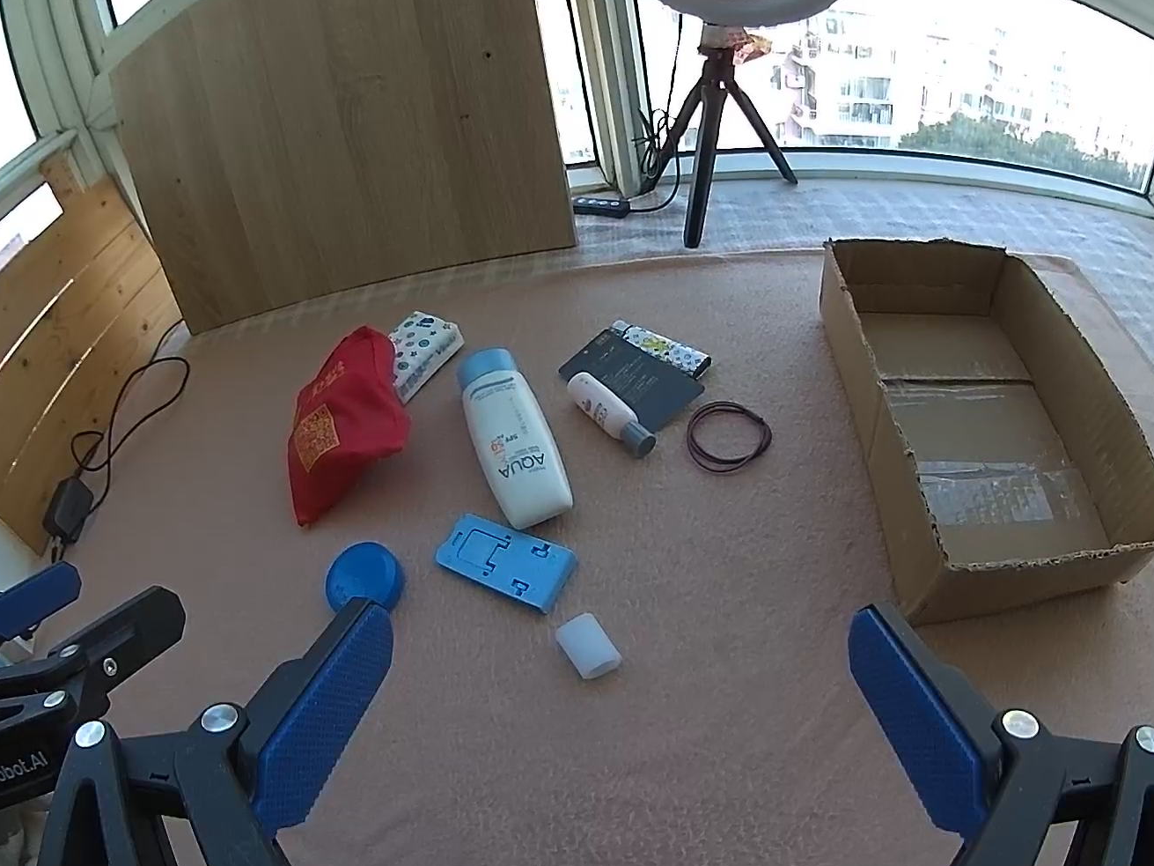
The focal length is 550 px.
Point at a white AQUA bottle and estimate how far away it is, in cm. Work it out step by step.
Position in the image: (515, 440)
Opposite edges: (475, 451), (547, 422)
Size in pixels = √((547 - 475)² + (451 - 422)²) = 78 px
Physical size ≈ 4.7 cm
Distance from the camera = focal length · physical size / size in pixels = 550 · 4.7 / 78 = 33.1 cm
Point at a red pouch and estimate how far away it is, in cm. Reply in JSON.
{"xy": [343, 426], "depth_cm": 31.6}
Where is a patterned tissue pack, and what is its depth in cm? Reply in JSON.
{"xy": [427, 351], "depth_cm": 38.9}
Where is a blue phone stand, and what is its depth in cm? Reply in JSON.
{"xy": [506, 560], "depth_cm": 28.7}
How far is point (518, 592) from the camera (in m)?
0.274
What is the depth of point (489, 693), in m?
0.245
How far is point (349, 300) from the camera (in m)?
0.521
